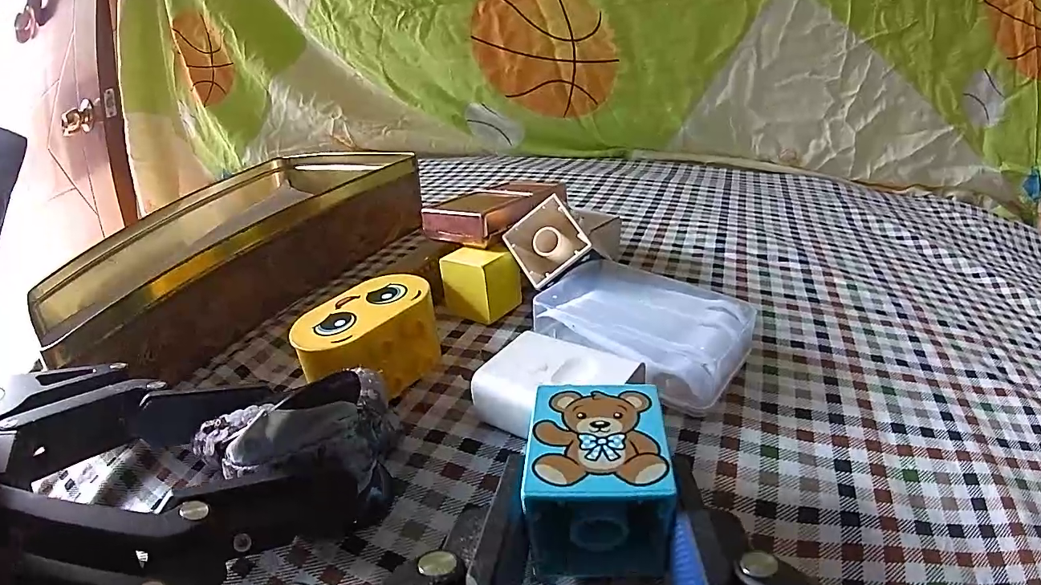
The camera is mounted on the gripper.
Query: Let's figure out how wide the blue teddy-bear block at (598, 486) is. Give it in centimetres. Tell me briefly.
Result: Around 3.1 cm, I'd say.
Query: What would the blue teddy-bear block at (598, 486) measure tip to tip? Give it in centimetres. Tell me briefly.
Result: Estimated 4.7 cm.
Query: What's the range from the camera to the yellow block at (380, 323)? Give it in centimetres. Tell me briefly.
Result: Close to 15.5 cm.
